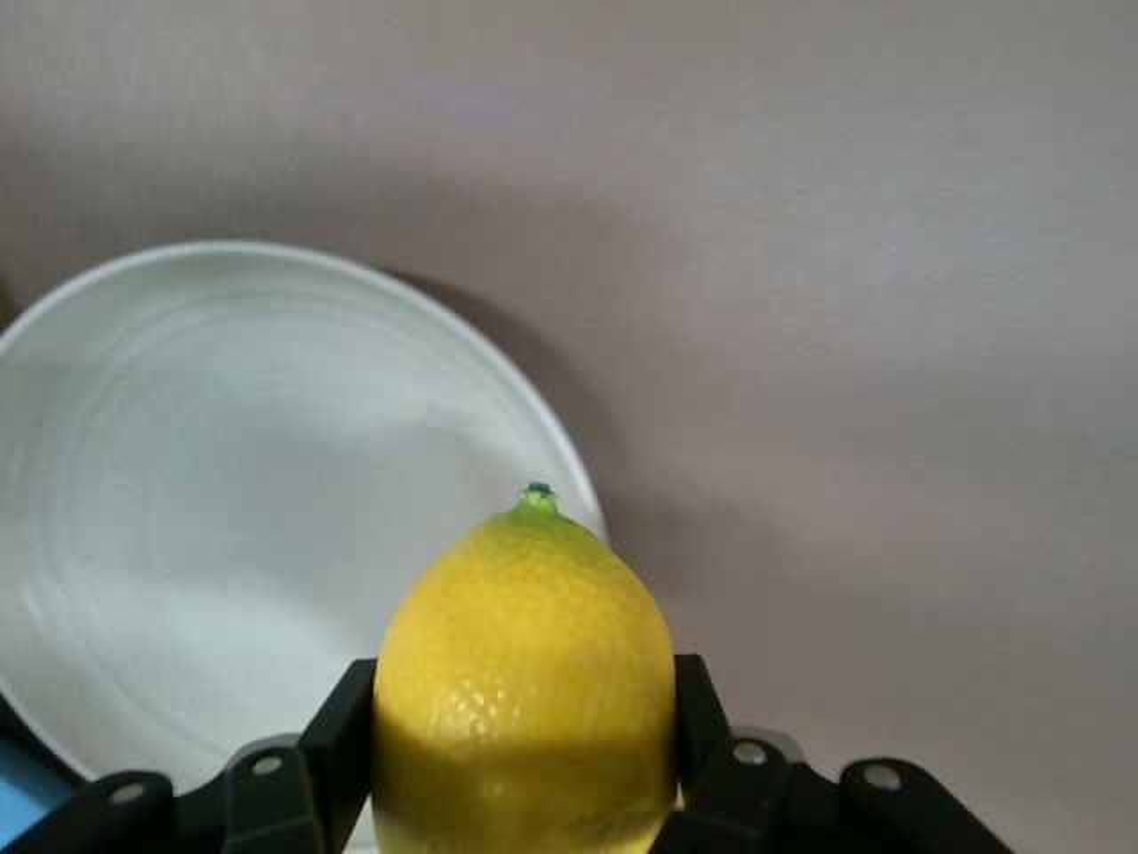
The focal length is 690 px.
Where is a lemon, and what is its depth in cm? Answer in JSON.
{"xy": [523, 710], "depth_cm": 11.5}
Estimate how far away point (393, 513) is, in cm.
20.6
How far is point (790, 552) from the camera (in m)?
0.21
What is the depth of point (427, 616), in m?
0.13
